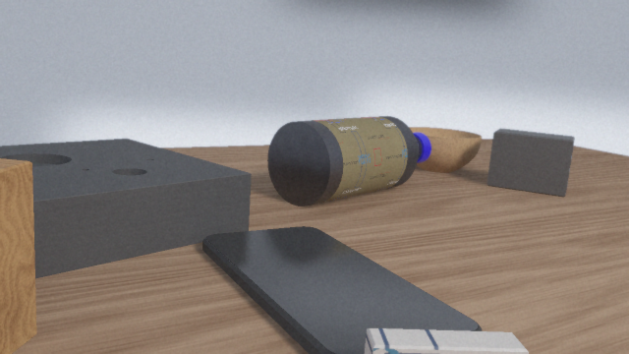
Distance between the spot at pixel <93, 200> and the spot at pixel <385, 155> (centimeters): 25.2
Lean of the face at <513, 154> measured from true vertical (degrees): 0
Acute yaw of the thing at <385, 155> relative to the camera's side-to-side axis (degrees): 49
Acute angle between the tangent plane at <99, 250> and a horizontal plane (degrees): 90
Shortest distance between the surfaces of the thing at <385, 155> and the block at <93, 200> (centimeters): 7.4
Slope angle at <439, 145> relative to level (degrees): 83
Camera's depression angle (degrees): 12
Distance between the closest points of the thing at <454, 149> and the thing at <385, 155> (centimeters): 3.1
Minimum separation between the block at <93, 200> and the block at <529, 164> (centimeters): 29.3
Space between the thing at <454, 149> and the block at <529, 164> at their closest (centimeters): 1.9
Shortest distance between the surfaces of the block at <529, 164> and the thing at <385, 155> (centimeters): 5.9
